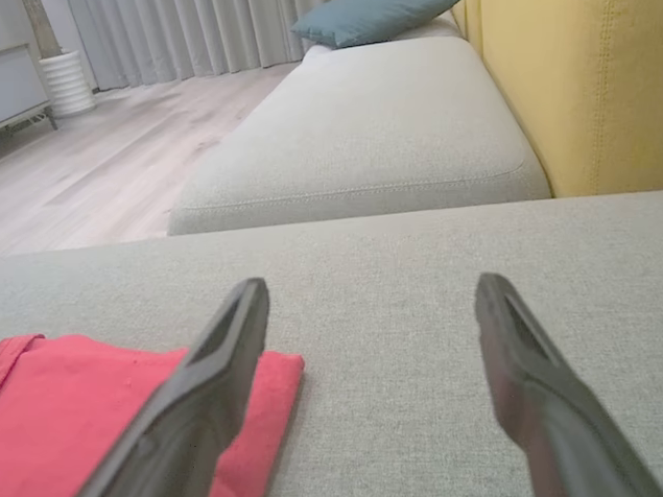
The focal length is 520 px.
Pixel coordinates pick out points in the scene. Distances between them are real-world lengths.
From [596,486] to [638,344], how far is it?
0.280 meters

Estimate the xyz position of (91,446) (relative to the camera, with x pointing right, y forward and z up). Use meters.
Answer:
(-0.123, 0.269, -0.102)

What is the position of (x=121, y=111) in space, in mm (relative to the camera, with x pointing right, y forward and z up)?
(-1302, 3284, 855)

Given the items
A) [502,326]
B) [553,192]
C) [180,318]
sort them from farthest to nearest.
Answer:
[553,192] → [180,318] → [502,326]

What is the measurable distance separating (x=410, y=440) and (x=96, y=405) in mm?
173

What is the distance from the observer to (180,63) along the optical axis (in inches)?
155.66

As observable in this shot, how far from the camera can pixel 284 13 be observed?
3.665 metres

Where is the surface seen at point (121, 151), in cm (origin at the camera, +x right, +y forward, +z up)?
(-95.7, 241.5, 44.2)

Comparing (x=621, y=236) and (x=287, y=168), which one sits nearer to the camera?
(x=621, y=236)

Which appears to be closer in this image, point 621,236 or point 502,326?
point 502,326

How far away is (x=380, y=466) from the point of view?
0.264m

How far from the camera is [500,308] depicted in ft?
0.316

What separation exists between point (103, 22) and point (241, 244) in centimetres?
407.5

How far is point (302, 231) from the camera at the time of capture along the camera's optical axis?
1.745 feet

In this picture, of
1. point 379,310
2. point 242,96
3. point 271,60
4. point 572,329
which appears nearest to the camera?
point 572,329

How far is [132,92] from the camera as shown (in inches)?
152.33

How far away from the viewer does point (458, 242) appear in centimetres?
44.0

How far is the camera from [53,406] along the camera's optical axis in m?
0.296

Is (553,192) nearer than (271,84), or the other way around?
(553,192)

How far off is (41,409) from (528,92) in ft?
2.595

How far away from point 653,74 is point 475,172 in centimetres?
23.4

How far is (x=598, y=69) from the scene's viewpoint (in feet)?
1.794

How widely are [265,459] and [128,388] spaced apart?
90 millimetres
